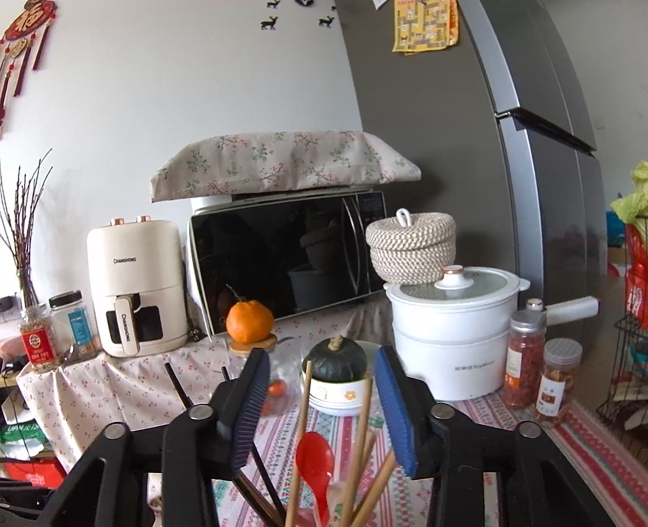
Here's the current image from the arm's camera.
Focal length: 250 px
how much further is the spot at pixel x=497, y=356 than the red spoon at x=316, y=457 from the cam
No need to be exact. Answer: approx. 220 millimetres
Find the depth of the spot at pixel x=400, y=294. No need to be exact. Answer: approx. 474 millimetres
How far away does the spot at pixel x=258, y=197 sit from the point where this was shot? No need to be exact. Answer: approx. 587 millimetres
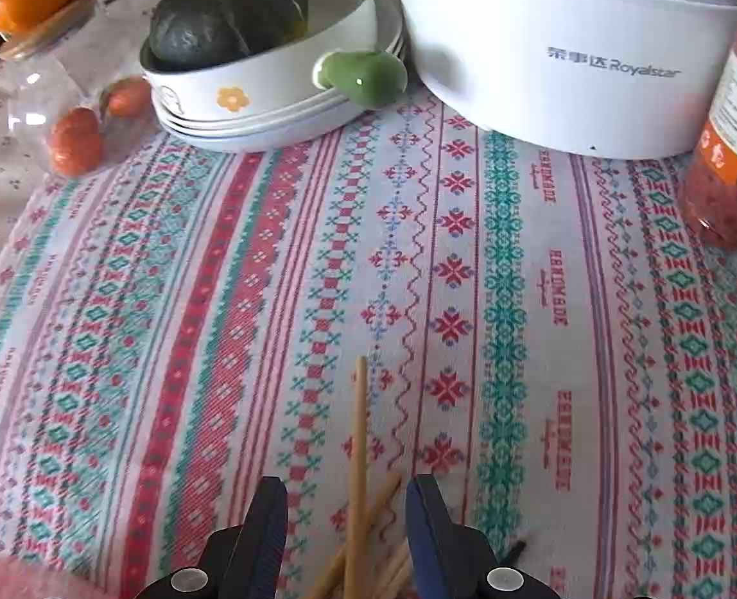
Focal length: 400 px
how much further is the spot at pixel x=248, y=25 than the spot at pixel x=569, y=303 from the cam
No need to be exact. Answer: approx. 31 millimetres
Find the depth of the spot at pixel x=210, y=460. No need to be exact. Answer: approx. 183 millimetres
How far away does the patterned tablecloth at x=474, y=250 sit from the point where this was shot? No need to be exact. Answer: approx. 223 millimetres
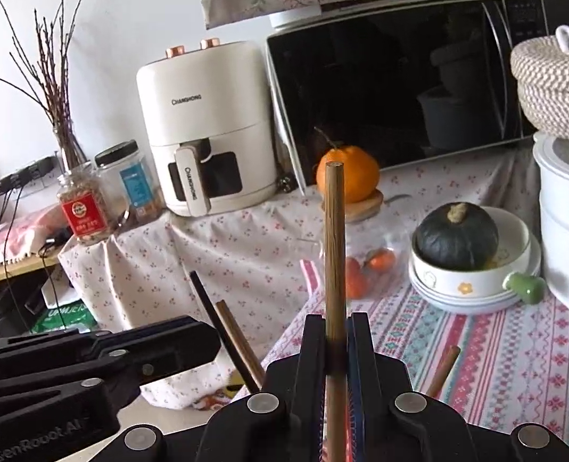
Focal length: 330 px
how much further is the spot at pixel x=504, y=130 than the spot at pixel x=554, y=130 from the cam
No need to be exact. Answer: approx. 198 millimetres
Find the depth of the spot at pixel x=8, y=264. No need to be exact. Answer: approx. 756 millimetres
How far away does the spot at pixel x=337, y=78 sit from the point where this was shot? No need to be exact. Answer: approx. 540 millimetres
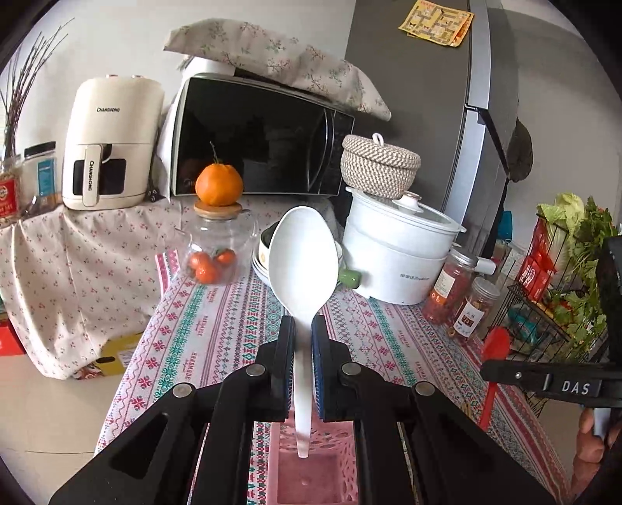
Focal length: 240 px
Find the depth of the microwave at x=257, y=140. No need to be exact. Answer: approx. 473 millimetres
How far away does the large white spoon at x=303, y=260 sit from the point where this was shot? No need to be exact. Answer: approx. 143 millimetres
